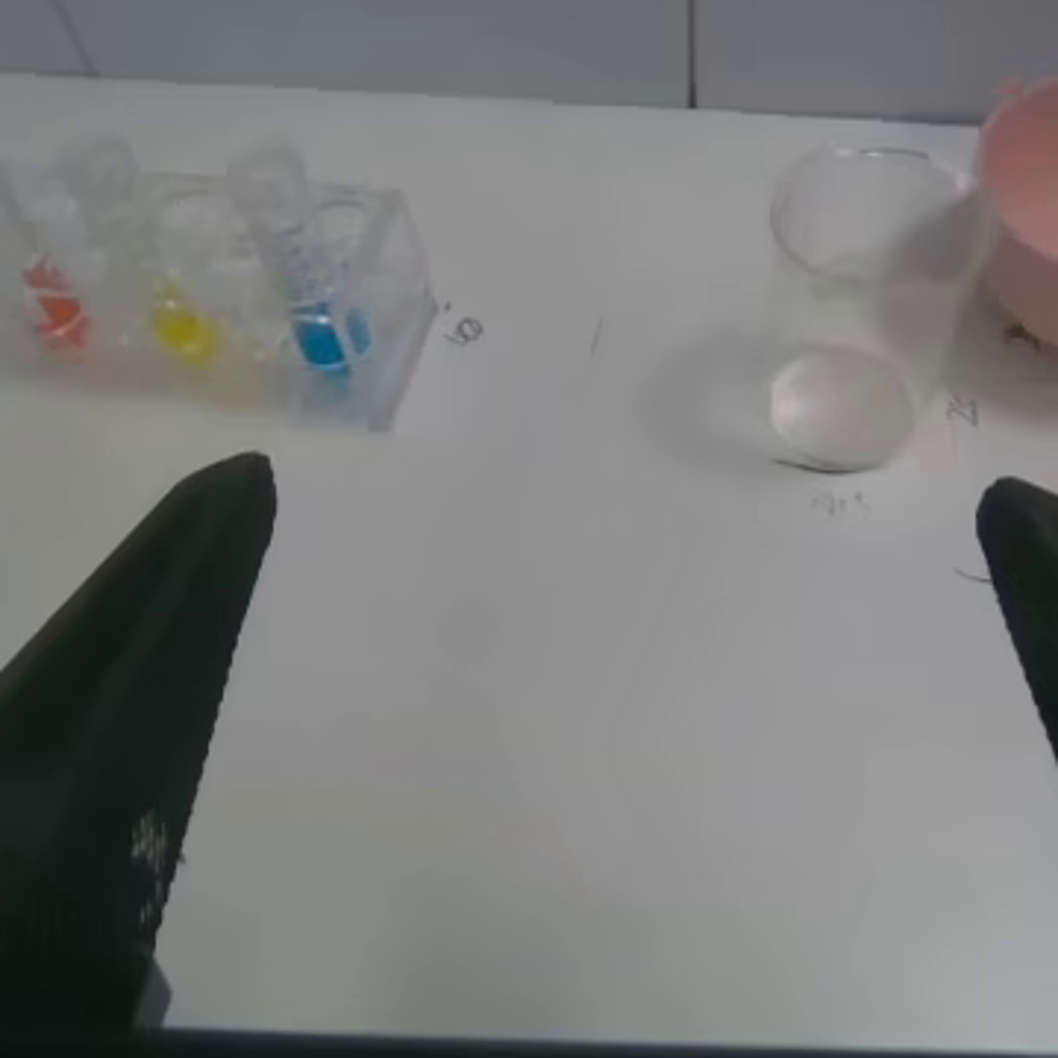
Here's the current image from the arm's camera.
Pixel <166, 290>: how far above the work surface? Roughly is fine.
51 mm

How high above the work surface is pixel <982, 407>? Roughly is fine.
0 mm

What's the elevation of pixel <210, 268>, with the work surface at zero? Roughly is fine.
51 mm

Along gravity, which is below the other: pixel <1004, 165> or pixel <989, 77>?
pixel <989, 77>

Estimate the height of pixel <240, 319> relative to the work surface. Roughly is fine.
40 mm

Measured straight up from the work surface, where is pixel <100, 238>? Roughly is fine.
54 mm

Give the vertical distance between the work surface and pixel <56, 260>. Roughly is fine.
50 mm

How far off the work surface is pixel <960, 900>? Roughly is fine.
0 mm

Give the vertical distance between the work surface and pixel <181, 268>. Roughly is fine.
50 mm

